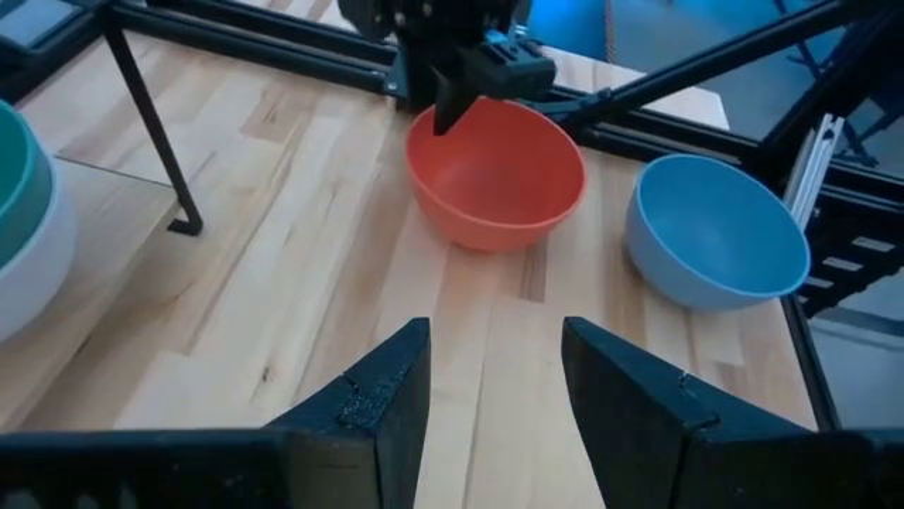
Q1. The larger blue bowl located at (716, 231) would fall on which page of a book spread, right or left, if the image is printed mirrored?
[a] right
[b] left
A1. b

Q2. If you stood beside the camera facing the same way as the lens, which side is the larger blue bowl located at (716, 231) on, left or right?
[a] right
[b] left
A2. a

